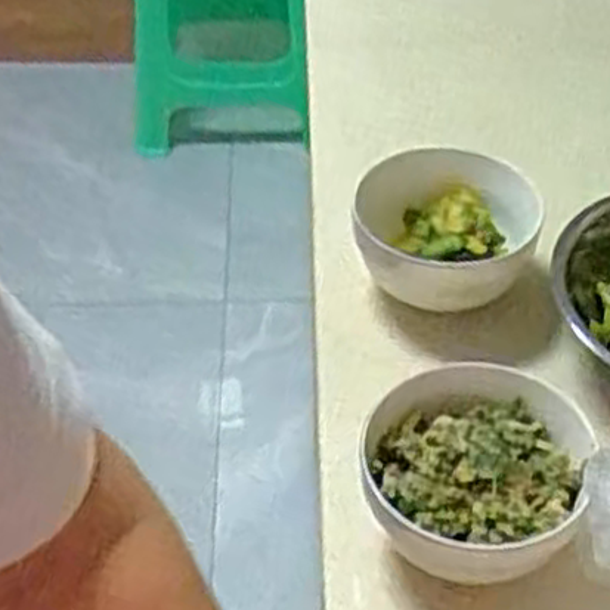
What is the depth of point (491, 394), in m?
0.49
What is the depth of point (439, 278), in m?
0.61
